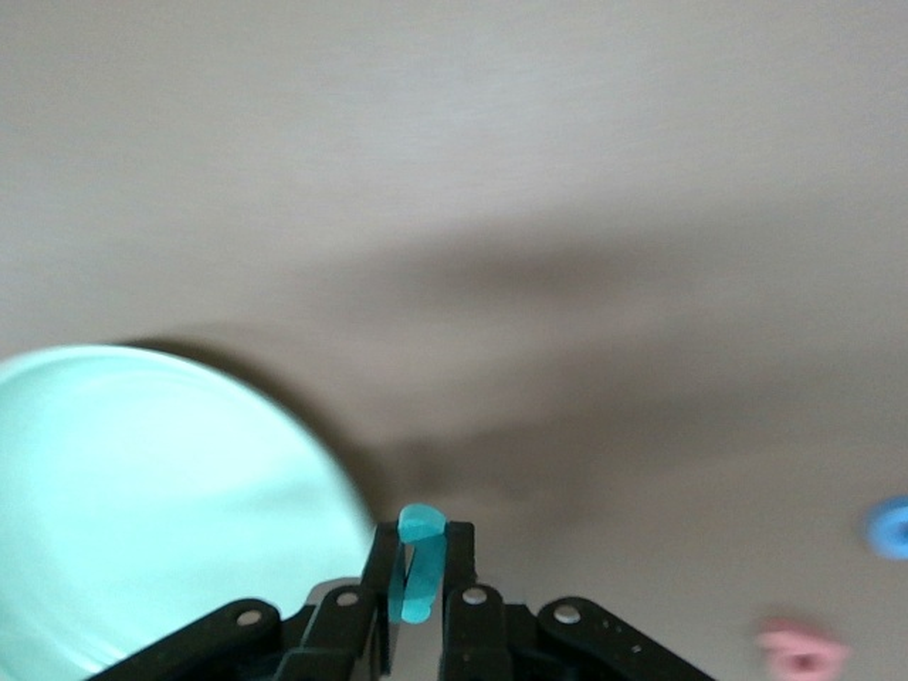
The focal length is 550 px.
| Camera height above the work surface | 21.0 centimetres. |
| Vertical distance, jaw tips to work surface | 7.0 centimetres. |
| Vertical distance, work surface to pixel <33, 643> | 1.9 centimetres. |
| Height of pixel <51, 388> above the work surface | 1.7 centimetres. |
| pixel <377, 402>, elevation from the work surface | 0.0 centimetres. |
